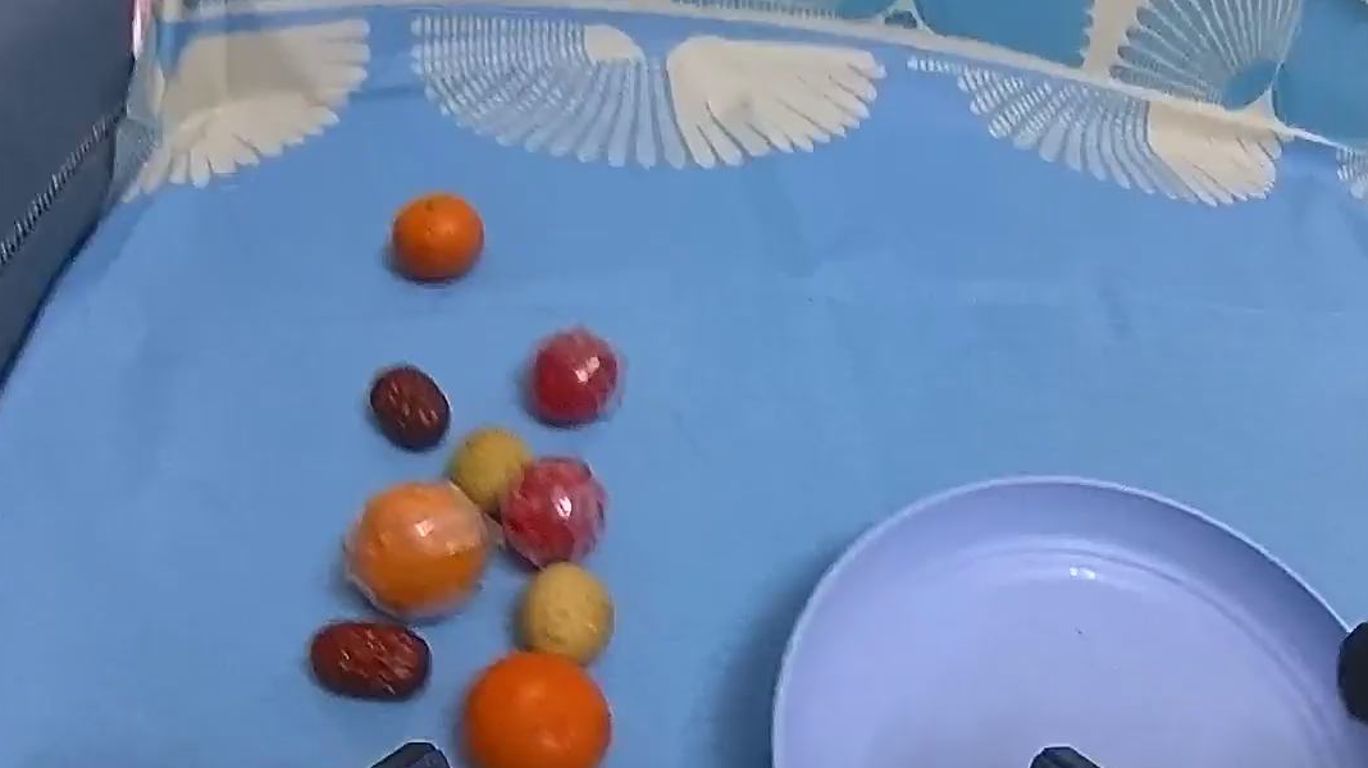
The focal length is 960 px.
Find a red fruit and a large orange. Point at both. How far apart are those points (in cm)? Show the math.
Red fruit: at (555, 511), depth ≈ 27.2 cm
Large orange: at (533, 720), depth ≈ 22.4 cm
Offset across the image ≈ 5.1 cm
Depth offset = 27.2 - 22.4 = 4.8 cm
Total distance = √(offset across the image² + depth offset²) = √(5.1² + 4.8²) = 7.0 cm
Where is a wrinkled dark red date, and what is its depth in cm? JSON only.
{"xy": [356, 656], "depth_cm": 23.9}
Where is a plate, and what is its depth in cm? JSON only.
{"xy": [1003, 621], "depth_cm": 28.4}
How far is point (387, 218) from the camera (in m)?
0.400
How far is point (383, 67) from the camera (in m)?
0.481
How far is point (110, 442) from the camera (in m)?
0.289
